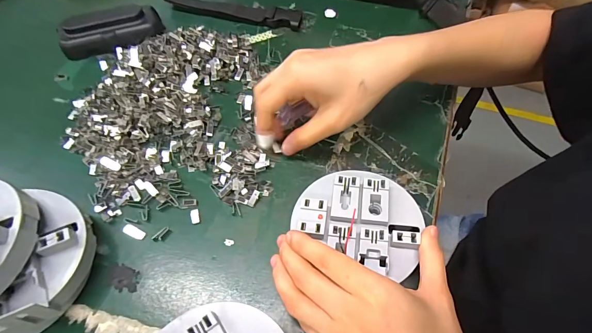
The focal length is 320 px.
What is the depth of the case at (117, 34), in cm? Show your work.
Edges: (59, 42), (161, 19)
True span ≈ 11.9 cm
Span in the image = sqrt((161 - 59)^2 + (42 - 19)^2) = 105 px
Depth = focal length * true span / span in the image = 320 * 11.9 / 105 = 36.3 cm
